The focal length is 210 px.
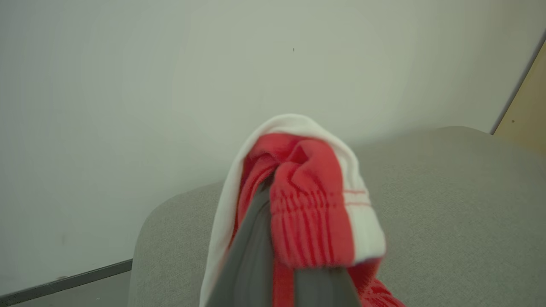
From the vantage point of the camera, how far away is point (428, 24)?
486 mm

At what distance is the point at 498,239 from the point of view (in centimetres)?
32.9

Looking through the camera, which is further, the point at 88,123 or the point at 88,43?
the point at 88,123

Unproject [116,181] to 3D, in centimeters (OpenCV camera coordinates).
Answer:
(-36.8, 7.1, 48.5)

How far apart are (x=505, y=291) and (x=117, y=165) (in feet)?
2.331

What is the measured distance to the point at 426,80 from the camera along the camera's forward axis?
1.917 feet

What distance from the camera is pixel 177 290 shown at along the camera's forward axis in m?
0.237

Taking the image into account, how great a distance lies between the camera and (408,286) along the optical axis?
272 mm

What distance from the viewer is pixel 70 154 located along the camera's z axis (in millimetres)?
416

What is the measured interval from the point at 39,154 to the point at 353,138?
2.433 feet

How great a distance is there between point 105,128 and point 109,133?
0.038 ft

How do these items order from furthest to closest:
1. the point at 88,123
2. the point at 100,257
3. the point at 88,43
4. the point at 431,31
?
the point at 100,257 > the point at 431,31 > the point at 88,123 > the point at 88,43

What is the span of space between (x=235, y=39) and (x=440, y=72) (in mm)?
571

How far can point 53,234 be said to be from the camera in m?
0.514

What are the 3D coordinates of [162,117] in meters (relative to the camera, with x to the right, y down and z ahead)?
(-0.229, -0.071, 0.431)

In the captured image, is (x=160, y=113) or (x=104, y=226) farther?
(x=104, y=226)

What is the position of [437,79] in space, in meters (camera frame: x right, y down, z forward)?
(0.465, -0.205, 0.592)

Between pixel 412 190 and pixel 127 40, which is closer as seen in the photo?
pixel 127 40

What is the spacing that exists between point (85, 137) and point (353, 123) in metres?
0.632

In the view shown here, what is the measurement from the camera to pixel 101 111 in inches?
15.33

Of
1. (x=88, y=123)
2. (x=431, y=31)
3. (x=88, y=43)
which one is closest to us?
(x=88, y=43)

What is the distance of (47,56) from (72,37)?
54mm

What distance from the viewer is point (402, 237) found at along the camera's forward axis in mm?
332
